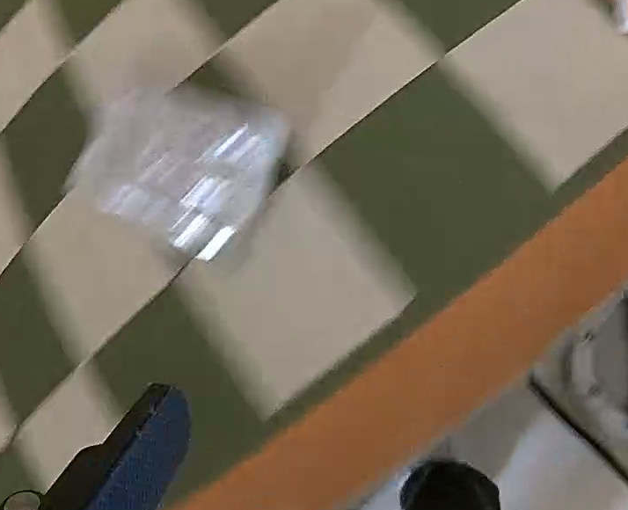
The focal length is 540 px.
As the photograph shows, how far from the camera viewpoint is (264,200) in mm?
244

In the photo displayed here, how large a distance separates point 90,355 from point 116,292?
0.038 m

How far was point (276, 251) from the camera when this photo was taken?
0.242 metres

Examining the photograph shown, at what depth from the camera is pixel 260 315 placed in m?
0.241

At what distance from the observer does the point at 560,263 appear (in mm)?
205

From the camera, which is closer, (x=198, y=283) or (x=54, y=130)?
(x=198, y=283)

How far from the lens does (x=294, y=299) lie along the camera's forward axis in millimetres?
237

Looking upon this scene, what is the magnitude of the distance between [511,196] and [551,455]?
76.3 cm

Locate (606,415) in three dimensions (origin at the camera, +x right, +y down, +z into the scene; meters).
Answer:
(0.263, 0.152, 0.428)

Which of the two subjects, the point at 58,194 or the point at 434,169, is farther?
the point at 58,194

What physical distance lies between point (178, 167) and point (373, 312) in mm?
116

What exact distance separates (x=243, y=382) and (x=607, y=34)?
0.765ft

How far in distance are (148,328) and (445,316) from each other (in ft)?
0.469

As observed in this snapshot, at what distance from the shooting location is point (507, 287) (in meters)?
0.211

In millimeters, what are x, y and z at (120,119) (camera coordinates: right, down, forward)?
(-106, -71, 272)

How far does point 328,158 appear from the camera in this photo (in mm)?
241

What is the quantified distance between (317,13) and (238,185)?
9.5cm

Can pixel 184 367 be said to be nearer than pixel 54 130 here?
Yes

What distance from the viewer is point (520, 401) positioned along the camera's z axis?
834 mm

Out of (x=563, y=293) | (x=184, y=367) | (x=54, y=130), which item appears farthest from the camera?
(x=54, y=130)

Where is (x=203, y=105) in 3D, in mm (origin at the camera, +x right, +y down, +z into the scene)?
(-57, -74, 262)

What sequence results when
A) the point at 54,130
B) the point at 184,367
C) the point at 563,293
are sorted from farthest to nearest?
the point at 54,130, the point at 184,367, the point at 563,293

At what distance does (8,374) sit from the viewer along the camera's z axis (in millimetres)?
284
